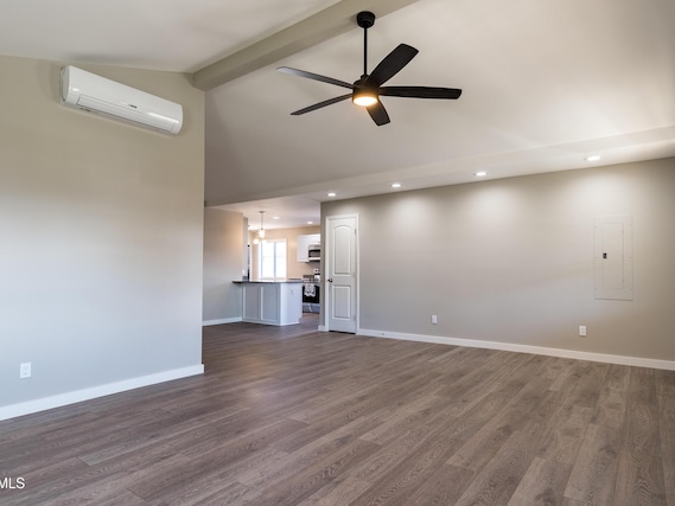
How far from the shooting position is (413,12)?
3.11 meters

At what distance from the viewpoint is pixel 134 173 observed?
3.89m

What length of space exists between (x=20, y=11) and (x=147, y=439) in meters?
2.96

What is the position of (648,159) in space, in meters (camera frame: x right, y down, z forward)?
(3.66, -1.10, 4.68)

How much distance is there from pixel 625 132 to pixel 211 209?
7.19 meters

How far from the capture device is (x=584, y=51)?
324 centimetres

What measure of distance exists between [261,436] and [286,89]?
3451 mm

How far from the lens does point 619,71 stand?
3.37m

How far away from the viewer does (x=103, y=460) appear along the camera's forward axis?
7.92ft

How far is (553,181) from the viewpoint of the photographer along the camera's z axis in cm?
533

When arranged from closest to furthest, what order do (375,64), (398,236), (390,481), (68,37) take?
(390,481) → (68,37) → (375,64) → (398,236)

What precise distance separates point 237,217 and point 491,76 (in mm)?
6548

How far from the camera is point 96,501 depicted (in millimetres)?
1983

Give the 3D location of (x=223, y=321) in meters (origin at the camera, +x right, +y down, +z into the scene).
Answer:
(-2.41, 1.46, 8.57)

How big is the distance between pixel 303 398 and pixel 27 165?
2945 millimetres

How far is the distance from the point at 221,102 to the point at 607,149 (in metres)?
4.45

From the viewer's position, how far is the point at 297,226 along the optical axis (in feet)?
40.9

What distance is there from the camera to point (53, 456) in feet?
8.09

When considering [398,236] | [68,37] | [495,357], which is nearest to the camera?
[68,37]

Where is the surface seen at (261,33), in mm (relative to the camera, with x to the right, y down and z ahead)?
(-642, -1861, 3413)

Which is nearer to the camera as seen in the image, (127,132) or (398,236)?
(127,132)

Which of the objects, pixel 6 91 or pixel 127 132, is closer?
pixel 6 91
